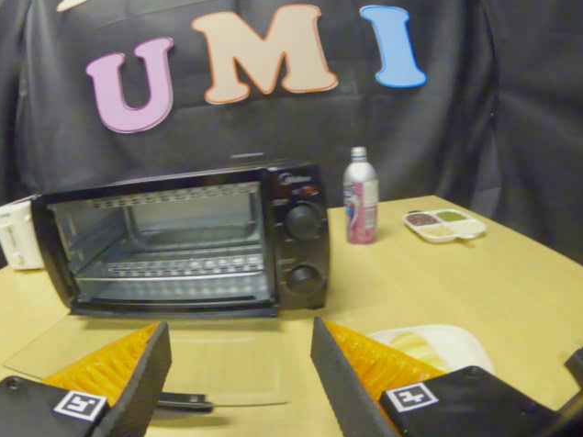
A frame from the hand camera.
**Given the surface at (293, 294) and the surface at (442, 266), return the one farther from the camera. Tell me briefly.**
The surface at (442, 266) is the more distant one.

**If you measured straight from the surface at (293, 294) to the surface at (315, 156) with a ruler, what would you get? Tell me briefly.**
Estimated: 56.1cm.

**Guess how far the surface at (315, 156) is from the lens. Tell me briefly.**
81.6cm or so.

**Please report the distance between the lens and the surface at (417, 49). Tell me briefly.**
Maybe 70.7cm.

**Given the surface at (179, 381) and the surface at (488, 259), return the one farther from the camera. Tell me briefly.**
The surface at (488, 259) is further.

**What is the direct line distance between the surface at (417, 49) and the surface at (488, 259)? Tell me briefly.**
Just about 70.1cm.

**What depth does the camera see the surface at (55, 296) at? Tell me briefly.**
Looks like 38.6cm.

